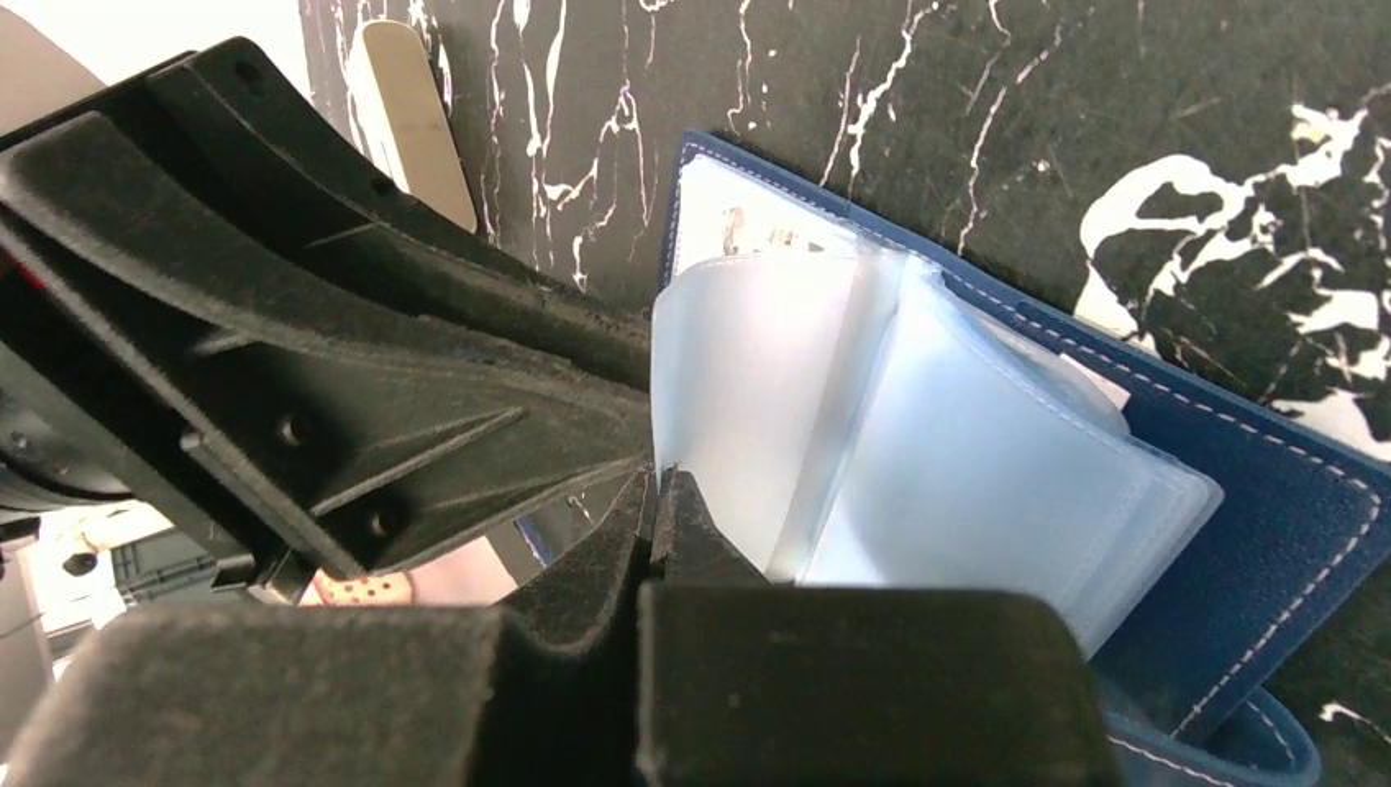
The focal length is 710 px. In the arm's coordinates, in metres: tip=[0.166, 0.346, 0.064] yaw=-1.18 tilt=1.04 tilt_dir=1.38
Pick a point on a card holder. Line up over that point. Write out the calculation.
Card holder: at (1291, 541)
Going straight down, the gripper lands at: (780, 443)
Offset right in the picture ≈ 0.092 m
Offset up in the picture ≈ 0.015 m (measured in the arm's xy plane; from this camera angle, the point appears below the landing spot)
Picture right, in the arm's axes = (cos(yaw), sin(yaw)) = (cos(-1.18), sin(-1.18)) = (0.381, -0.925)
Picture up, in the arm's axes = (-sin(yaw), cos(yaw)) = (0.925, 0.381)
Move = offset right · picture right + offset up · picture up = 0.092 · (0.381, -0.925) + 0.015 · (0.925, 0.381) = (0.049, -0.079) m
Target = tip + move = (0.166, 0.346) + (0.049, -0.079) = (0.215, 0.267) m
Distance to move = √(0.049² + (-0.079)²) = 0.093 m
Lined up to begin with (within 0.02 m)? 0.093 ≥ 0.02, so no
